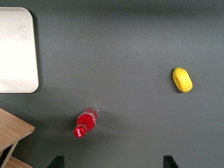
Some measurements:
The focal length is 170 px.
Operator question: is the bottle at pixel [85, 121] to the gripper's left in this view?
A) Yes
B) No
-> A) Yes
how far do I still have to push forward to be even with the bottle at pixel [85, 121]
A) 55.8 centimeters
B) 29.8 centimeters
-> B) 29.8 centimeters
